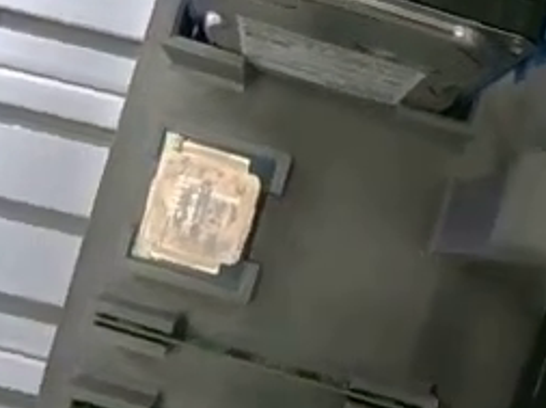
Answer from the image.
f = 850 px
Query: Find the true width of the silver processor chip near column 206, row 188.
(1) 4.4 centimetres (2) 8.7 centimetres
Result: (1) 4.4 centimetres
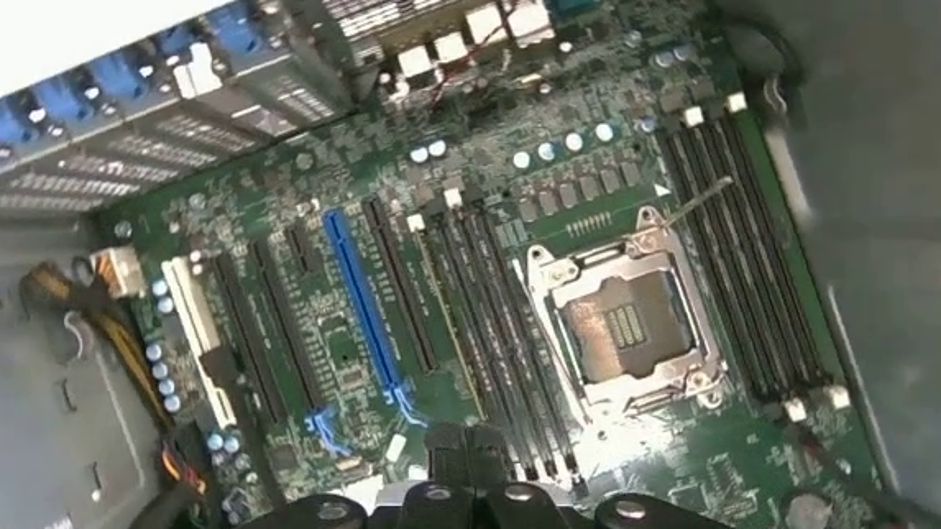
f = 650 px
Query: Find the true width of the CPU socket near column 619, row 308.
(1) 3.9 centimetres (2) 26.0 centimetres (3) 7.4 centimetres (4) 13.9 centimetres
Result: (3) 7.4 centimetres
